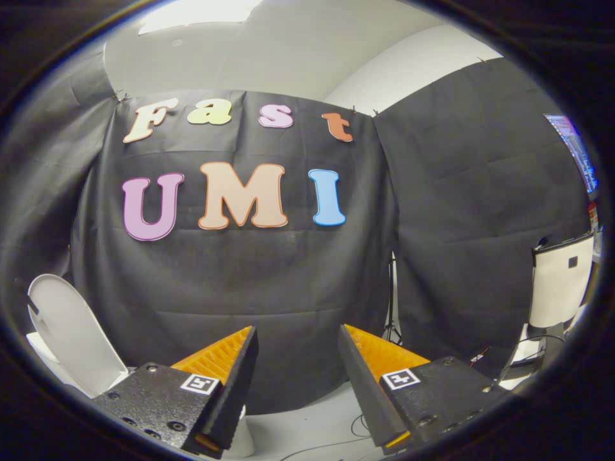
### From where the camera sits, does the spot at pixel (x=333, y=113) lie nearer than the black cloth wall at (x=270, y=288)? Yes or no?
No.

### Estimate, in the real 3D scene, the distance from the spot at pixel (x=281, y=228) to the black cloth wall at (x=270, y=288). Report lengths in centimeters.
About 28.1 centimeters, straight-line.

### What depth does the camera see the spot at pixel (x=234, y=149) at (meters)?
Roughly 0.852 meters from the viewpoint.

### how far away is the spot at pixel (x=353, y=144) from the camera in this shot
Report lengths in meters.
Roughly 1.111 meters.

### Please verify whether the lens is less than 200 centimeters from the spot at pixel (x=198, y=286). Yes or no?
Yes.

